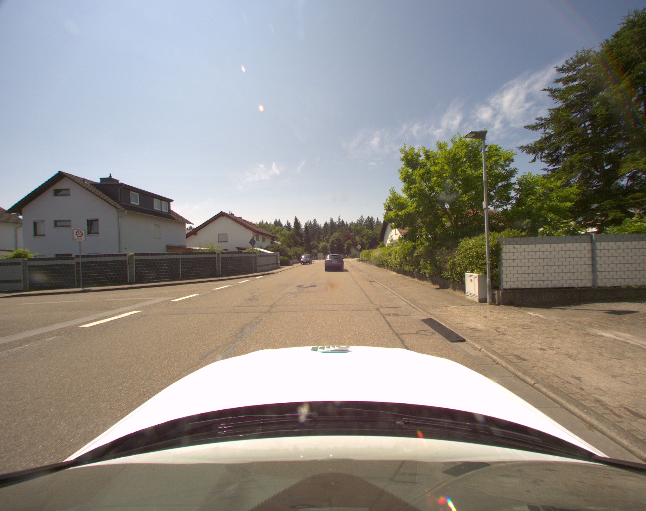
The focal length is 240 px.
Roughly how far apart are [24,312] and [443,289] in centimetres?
1363

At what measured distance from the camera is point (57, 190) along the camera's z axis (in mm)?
20265

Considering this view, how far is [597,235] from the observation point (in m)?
6.66

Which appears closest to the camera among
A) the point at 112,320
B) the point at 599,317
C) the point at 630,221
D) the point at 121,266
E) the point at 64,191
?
the point at 599,317

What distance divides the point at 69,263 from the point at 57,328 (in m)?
13.0

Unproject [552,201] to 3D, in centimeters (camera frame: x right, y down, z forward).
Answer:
(942, -218, 1011)

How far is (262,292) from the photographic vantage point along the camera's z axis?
32.8 feet

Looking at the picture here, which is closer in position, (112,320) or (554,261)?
(112,320)

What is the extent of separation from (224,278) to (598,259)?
17920 millimetres

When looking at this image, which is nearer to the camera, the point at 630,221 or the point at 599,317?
the point at 599,317

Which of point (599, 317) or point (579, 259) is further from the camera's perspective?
point (579, 259)

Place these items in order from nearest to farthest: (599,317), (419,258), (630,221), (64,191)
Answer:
(599,317)
(630,221)
(419,258)
(64,191)

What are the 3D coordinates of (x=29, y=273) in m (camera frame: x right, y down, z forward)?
(-17.48, 1.11, 14.15)

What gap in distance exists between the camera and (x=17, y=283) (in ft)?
46.0

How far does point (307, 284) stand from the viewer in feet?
40.1

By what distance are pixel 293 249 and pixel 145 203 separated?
3014 centimetres

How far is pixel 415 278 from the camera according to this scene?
1357 centimetres

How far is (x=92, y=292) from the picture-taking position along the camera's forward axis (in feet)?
37.9

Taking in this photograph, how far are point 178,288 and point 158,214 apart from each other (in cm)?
1610

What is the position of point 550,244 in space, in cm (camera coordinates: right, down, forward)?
(620, -26, 671)

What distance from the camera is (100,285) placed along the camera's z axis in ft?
44.6

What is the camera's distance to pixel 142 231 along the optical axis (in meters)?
22.2

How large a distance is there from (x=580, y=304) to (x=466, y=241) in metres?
3.20
